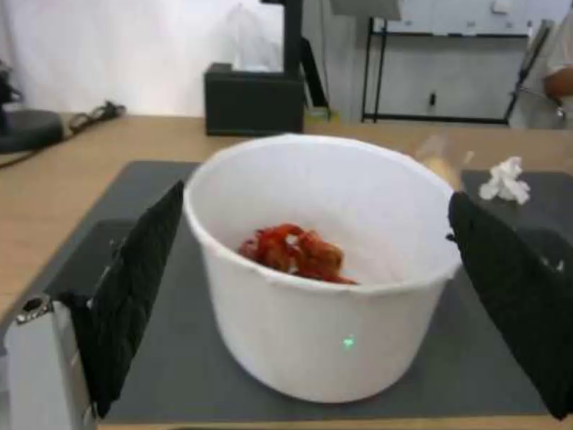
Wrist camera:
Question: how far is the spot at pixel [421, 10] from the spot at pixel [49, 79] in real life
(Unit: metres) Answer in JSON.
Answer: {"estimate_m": 2.660}

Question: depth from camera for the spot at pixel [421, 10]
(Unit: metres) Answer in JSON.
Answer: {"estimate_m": 2.666}

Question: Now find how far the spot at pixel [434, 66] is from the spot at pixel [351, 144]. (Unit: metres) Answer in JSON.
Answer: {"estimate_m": 2.986}

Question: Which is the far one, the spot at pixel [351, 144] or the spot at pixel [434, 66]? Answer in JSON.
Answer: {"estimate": "spot at pixel [434, 66]"}

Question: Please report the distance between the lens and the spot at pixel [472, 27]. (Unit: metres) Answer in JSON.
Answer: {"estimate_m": 2.721}

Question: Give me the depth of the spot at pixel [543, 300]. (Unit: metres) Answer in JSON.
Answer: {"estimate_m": 0.082}

